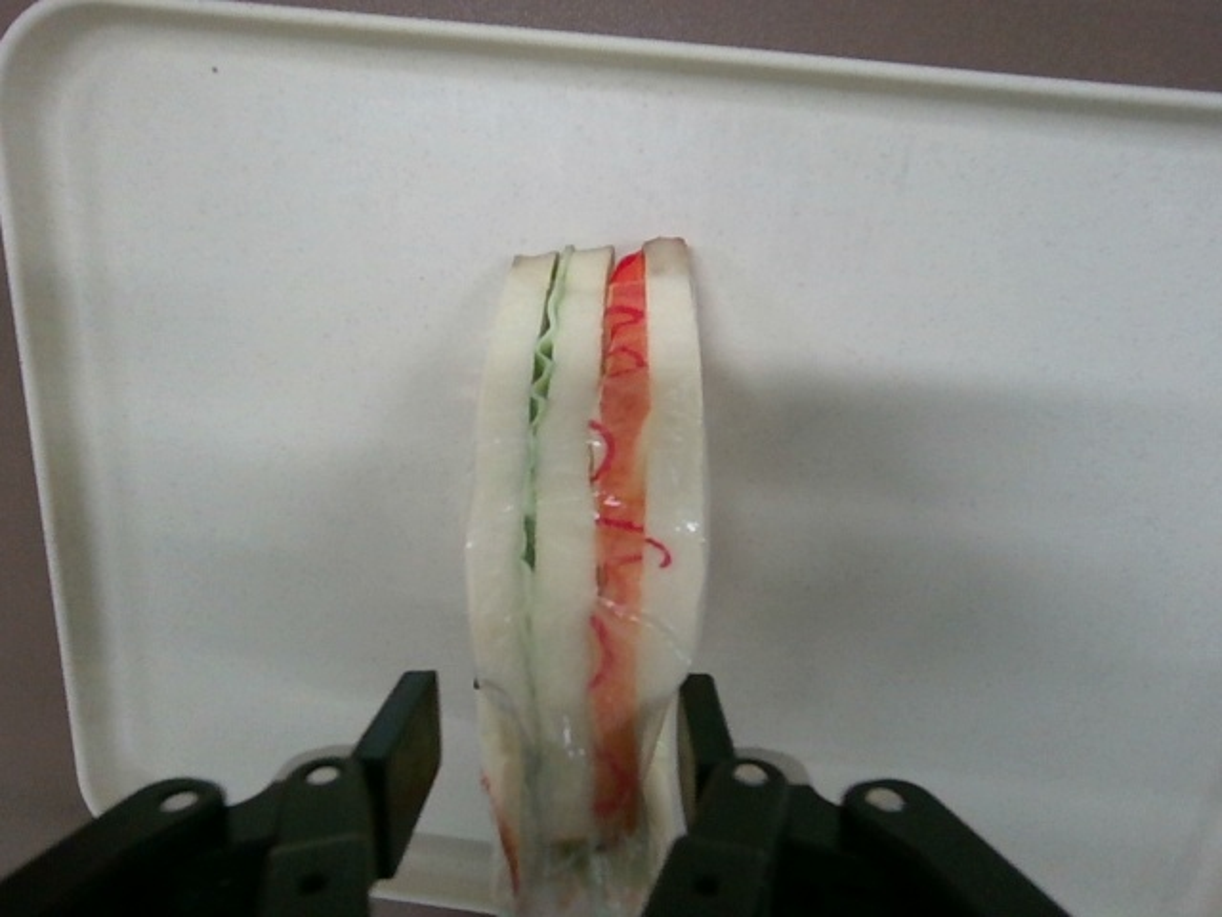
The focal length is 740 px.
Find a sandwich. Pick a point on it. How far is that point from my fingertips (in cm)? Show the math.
Where the fingertips would meet: pixel (561, 705), depth ≈ 16.3 cm
Sandwich: pixel (589, 554), depth ≈ 15.1 cm
Forward = object depth - fingertip depth = 15.1 - 16.3 = -1.2 cm
Right of the fingertips ≈ 0.7 cm
Down from the fingertips ≈ -3.5 cm
Distance = sqrt(forward^2 + right^2 + down^2) = sqrt((-1.2)^2 + 0.7^2 + (-3.5)^2) = 3.8 cm
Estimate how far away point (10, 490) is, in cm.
23.1
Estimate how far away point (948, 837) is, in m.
0.098
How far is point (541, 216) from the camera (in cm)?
19.5
